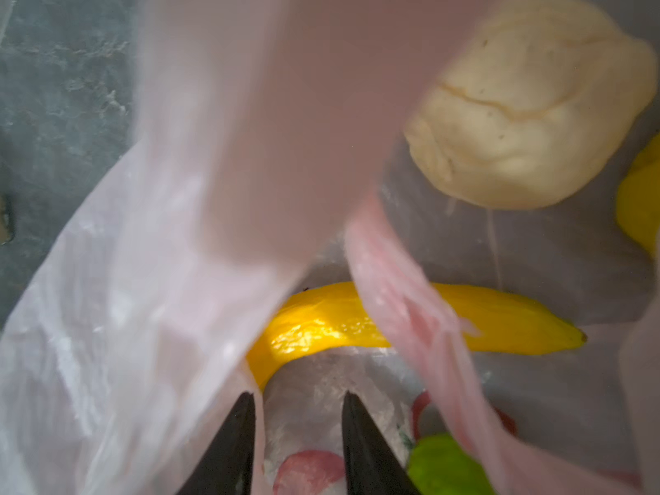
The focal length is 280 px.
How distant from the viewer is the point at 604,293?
0.468 ft

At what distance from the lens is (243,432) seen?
81mm

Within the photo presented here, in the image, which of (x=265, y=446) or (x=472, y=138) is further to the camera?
(x=265, y=446)

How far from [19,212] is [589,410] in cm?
41.4

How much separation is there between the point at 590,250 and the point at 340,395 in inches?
5.68

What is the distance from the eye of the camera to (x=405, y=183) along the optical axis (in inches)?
6.06

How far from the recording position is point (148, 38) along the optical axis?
176mm

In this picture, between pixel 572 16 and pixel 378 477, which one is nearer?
pixel 378 477

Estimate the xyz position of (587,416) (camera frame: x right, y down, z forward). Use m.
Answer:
(0.123, 0.076, 0.148)

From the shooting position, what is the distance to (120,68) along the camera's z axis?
0.183 meters

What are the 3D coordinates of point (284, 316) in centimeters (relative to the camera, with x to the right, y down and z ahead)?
(-2.4, 3.4, 14.2)

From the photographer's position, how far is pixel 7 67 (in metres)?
0.204

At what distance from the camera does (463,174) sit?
0.110 m

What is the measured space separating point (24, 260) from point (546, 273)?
0.381 meters

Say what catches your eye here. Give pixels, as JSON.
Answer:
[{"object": "thin pink plastic bag", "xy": [125, 279]}]

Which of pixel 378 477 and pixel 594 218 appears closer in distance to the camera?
pixel 378 477

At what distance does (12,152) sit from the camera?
0.211 meters

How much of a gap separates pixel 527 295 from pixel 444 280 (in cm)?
3.8
